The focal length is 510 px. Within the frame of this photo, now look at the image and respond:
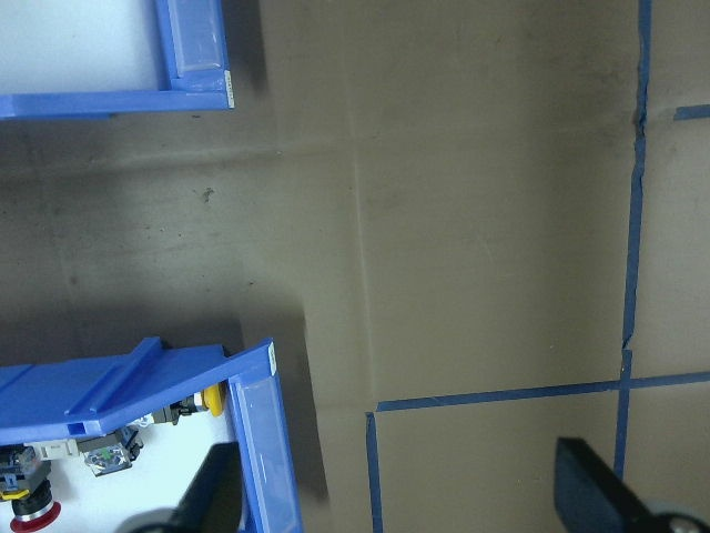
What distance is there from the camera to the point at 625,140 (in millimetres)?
414

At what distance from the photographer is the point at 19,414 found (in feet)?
1.12

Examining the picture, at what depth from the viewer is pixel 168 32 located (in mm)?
341

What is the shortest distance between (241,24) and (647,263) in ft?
1.27

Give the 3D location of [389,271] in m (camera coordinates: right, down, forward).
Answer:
(0.026, 0.005, 0.440)

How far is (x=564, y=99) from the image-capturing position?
1.328 feet

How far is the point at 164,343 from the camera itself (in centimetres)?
45.3

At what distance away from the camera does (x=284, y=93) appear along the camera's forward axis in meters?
0.40

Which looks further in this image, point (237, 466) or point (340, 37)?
point (340, 37)

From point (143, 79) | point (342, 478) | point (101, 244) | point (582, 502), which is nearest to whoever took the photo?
point (582, 502)

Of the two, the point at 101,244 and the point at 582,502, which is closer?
the point at 582,502

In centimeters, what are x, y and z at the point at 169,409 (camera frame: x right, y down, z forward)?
(-15.4, 11.6, 41.5)

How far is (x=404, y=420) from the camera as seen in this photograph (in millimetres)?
479

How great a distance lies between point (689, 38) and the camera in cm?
39.5

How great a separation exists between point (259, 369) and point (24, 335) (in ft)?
0.73

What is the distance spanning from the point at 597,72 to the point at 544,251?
14.6 centimetres

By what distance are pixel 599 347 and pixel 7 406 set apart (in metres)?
0.48

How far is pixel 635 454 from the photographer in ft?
1.62

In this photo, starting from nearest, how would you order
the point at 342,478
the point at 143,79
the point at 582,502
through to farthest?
the point at 582,502
the point at 143,79
the point at 342,478

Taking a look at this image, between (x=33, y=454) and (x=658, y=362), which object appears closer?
(x=33, y=454)

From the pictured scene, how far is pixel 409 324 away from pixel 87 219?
28.6 centimetres

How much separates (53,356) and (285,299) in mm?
214

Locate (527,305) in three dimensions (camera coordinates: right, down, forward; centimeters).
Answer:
(14.8, 3.5, 45.1)
